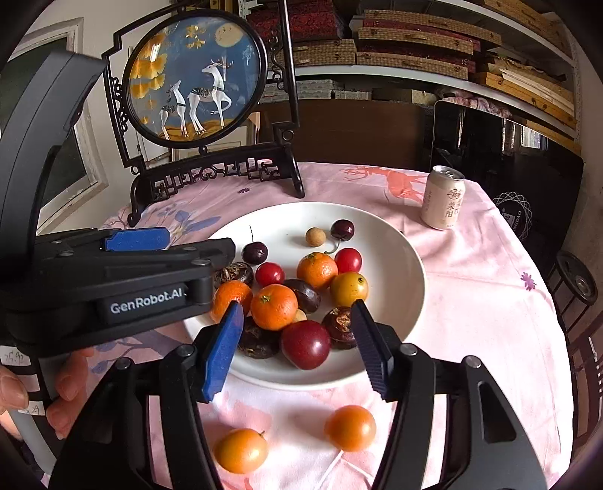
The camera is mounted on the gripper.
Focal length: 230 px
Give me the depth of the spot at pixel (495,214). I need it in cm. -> ~32.9cm
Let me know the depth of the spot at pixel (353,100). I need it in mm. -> ~886mm
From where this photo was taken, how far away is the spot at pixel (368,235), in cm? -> ~28.9cm
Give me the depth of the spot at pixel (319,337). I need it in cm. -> ~16.2cm
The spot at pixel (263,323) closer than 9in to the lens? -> yep
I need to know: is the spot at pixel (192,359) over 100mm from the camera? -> nope
